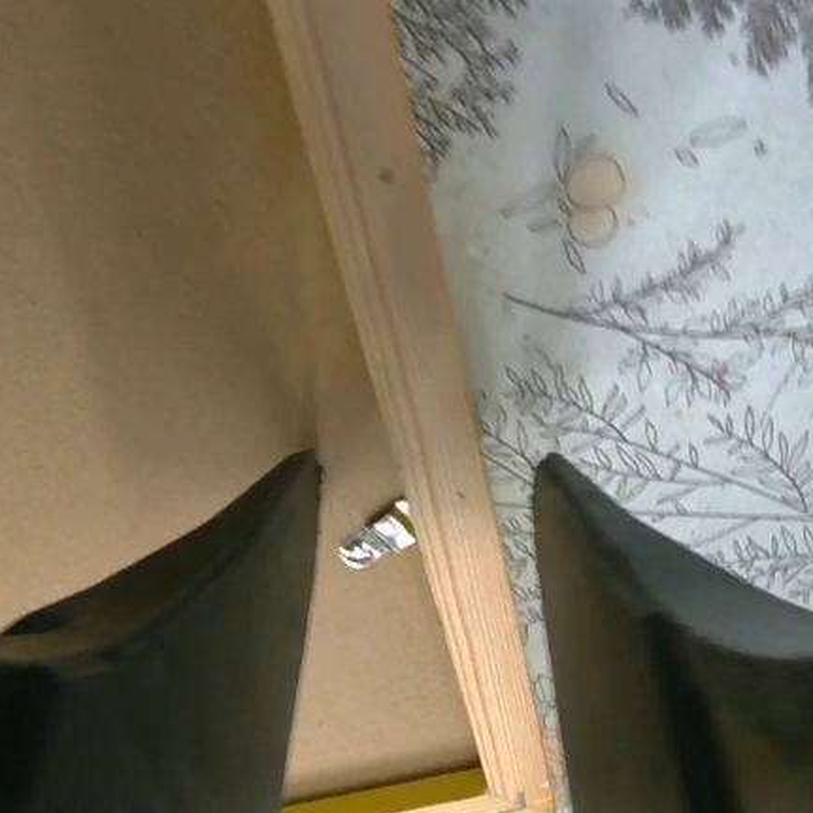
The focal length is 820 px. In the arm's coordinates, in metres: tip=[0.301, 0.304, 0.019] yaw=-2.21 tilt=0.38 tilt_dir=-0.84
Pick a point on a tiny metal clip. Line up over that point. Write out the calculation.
Tiny metal clip: at (383, 536)
Spot straight below the gripper: (424, 471)
Offset right in the image ≈ -0.009 m
Offset up in the image ≈ -0.020 m
Image right, in the arm's axes = (cos(yaw), sin(yaw)) = (cos(-2.21), sin(-2.21)) = (-0.597, -0.803)
Image up, in the arm's axes = (-sin(yaw), cos(yaw)) = (0.803, -0.597)
Move = offset right · image right + offset up · image up = -0.009 · (-0.597, -0.803) + (-0.020) · (0.803, -0.597) = (-0.011, 0.019) m
New position = tip + move = (0.301, 0.304) + (-0.011, 0.019) = (0.290, 0.323) m
Distance to move = √((-0.011)² + 0.019²) = 0.022 m
Lined up already (within 0.02 m)? 0.022 ≥ 0.02, so no
